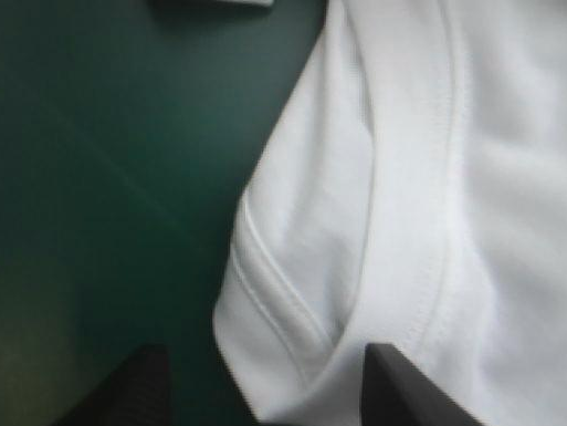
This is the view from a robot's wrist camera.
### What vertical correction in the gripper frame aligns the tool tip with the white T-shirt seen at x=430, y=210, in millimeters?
up by 30

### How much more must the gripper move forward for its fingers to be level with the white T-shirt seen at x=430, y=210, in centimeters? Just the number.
2.9

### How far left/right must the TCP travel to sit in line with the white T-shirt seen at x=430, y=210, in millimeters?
right by 40

